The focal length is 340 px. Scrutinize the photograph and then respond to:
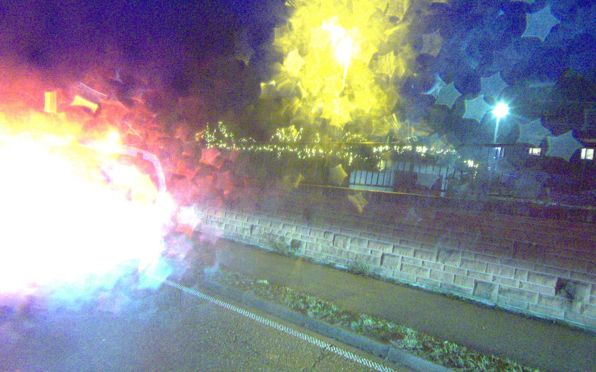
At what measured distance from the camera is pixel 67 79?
11.2 feet

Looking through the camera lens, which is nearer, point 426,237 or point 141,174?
point 141,174

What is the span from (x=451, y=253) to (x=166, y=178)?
4.91 metres

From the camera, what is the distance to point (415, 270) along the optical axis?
20.7ft

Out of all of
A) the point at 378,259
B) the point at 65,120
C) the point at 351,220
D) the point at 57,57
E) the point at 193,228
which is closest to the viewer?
the point at 57,57

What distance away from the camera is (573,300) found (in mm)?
4972

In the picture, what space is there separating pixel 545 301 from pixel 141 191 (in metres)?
6.17

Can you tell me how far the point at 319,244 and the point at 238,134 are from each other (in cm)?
1618

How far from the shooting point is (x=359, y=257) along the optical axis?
696 centimetres

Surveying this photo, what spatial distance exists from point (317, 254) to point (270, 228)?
4.89 feet

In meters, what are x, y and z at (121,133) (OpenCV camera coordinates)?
(-2.09, -0.60, 4.10)

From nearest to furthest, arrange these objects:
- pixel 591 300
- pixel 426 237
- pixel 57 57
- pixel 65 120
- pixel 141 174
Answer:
pixel 57 57, pixel 65 120, pixel 141 174, pixel 591 300, pixel 426 237

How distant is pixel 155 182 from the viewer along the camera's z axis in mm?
4500

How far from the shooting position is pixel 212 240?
9171 mm

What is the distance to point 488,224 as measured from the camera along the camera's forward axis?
226 inches

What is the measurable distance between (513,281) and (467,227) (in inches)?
42.9

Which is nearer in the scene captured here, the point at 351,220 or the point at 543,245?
the point at 543,245

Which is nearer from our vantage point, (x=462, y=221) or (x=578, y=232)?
(x=578, y=232)

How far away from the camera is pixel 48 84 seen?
337 cm

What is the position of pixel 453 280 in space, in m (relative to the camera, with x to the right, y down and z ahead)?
(2.79, 1.64, 5.92)

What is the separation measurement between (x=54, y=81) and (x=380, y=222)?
5.57 meters

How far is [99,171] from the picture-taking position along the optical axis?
12.5 feet

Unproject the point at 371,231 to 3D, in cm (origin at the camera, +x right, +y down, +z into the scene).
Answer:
(151, 91, 690)
